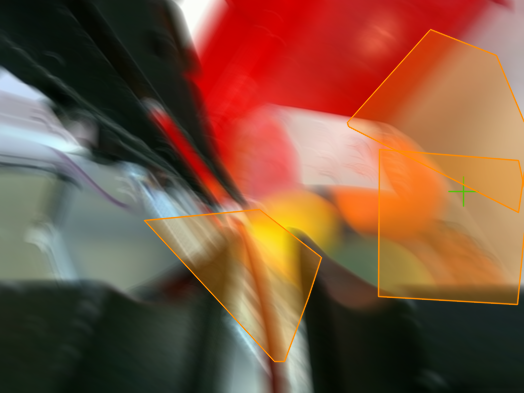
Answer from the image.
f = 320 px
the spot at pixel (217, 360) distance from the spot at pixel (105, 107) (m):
0.108
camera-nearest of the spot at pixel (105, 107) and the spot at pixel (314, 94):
spot at pixel (105, 107)
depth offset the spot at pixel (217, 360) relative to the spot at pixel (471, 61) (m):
-0.234
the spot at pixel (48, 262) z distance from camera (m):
0.937
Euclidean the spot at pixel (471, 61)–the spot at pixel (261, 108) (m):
0.265
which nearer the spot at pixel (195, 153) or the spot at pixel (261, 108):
spot at pixel (195, 153)
